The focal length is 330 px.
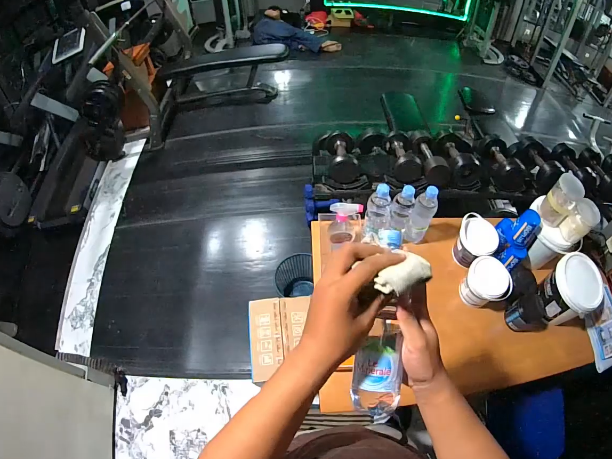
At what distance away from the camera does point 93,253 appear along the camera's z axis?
2.006 m

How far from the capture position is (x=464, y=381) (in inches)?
30.49

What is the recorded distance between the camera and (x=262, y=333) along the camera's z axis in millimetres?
1278

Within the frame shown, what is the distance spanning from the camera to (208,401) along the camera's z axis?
56.64 inches

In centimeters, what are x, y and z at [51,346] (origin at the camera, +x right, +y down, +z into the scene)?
(-194.8, 80.9, 179.8)

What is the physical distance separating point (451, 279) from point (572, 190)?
484mm

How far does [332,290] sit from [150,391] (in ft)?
5.335

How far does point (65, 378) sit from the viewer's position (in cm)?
117.2

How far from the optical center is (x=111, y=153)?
2.571 meters

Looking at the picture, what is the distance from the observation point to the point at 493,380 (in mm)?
771

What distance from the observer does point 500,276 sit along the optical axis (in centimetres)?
81.2

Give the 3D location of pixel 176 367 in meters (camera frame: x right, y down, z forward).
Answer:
(-0.703, 0.718, 1.543)

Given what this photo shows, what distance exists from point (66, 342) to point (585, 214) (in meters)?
2.633

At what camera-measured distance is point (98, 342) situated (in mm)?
1623

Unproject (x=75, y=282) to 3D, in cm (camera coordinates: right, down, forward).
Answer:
(-165.7, 32.8, 190.0)

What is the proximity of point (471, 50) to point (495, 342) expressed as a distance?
3699mm

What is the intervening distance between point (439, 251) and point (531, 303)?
0.361 m
